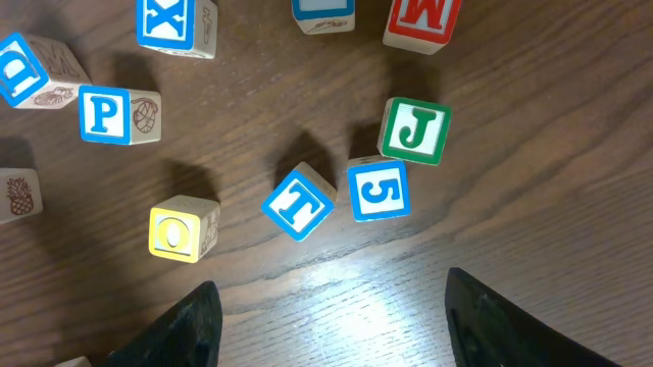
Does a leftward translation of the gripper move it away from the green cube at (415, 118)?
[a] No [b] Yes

b

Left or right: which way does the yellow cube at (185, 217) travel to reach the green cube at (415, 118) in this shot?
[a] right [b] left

a

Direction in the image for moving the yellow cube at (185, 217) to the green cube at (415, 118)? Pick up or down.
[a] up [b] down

a

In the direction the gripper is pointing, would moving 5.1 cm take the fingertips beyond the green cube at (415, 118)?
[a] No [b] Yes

a

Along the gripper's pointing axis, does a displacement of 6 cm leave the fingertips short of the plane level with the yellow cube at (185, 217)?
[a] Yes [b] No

a

